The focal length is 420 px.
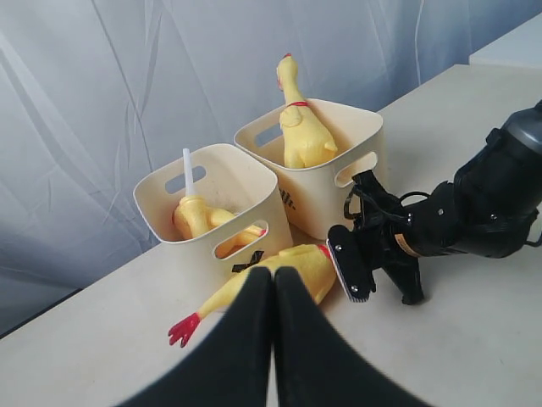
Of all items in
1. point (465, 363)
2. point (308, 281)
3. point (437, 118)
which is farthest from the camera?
point (437, 118)

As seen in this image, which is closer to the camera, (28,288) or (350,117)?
(350,117)

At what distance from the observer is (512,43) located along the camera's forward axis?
102.6cm

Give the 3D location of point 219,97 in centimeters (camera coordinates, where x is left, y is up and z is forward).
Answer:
(10.8, 18.6, 89.9)

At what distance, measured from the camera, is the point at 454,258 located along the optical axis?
1.811 feet

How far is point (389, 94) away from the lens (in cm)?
112.4

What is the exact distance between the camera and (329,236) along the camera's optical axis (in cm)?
46.0

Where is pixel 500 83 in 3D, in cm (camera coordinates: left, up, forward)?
(-50.5, 22.0, 92.2)

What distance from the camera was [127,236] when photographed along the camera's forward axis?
924 mm

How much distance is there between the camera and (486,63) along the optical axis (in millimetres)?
1022

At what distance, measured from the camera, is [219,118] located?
916 mm

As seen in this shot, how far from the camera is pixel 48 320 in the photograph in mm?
694

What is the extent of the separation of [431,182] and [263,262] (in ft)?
1.109

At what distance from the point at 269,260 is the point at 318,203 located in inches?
4.76

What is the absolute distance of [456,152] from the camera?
2.468 ft

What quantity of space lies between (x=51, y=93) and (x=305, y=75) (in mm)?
535

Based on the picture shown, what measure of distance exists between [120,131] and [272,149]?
0.299 meters

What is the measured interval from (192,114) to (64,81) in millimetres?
244

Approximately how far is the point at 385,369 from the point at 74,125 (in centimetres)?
65.9

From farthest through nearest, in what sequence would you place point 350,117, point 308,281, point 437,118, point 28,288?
point 28,288 > point 437,118 > point 350,117 > point 308,281

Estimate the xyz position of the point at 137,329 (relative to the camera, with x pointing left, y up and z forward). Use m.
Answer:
(0.194, -0.212, 0.615)

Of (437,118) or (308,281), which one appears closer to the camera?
(308,281)

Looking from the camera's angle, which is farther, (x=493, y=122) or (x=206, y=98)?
(x=206, y=98)
